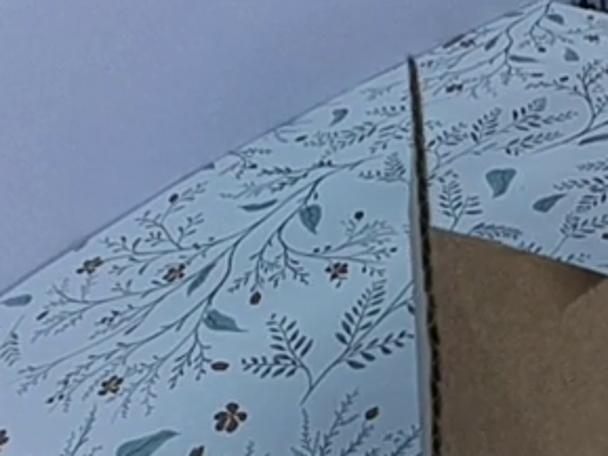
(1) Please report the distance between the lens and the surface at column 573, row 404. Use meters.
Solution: 0.146 m, roughly.
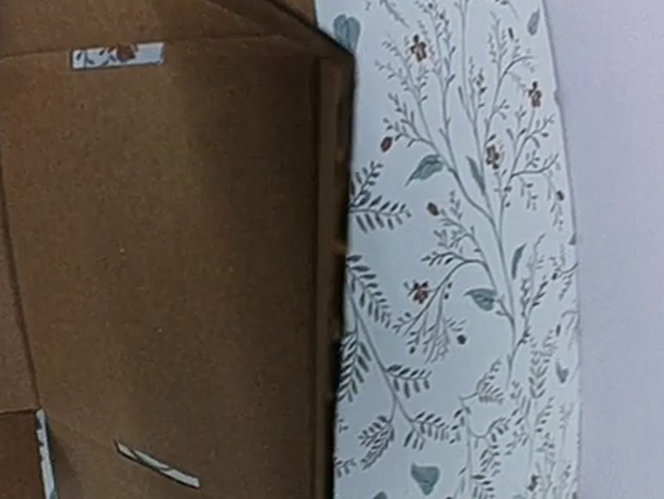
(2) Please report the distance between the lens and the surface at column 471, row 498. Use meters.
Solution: 0.379 m, roughly.
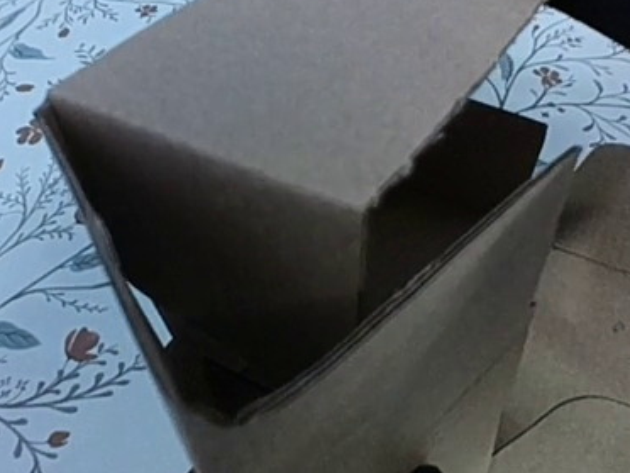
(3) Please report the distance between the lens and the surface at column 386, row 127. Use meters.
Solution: 0.064 m, roughly.
